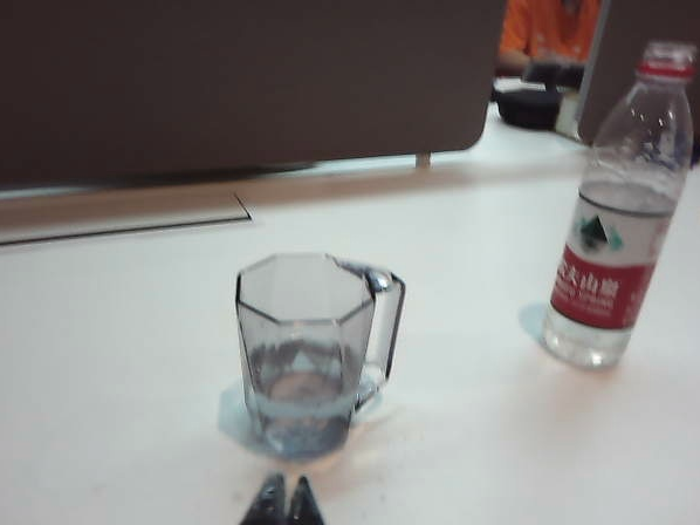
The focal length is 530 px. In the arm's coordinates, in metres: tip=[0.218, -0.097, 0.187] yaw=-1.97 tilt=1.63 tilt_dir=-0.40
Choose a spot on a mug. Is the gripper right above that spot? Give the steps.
Mug: at (308, 352)
Spot straight below the gripper: below the picture
Error right in the picture ≈ -0.008 m
Error up in the picture ≈ 0.164 m
Picture right, in the arm's axes = (cos(yaw), sin(yaw)) = (cos(-1.97), sin(-1.97)) = (-0.389, -0.921)
Picture up, in the arm's axes = (-sin(yaw), cos(yaw)) = (0.921, -0.389)
Move = error right × picture right + error up × picture up = -0.008 × (-0.389, -0.921) + 0.164 × (0.921, -0.389) = (0.154, -0.056) m
Goal = tip + move = (0.218, -0.097) + (0.154, -0.056) = (0.372, -0.153) m
Distance to move = √(0.154² + (-0.056)²) = 0.164 m
Lined up (within 0.02 m)? 0.164 ≥ 0.02, so no
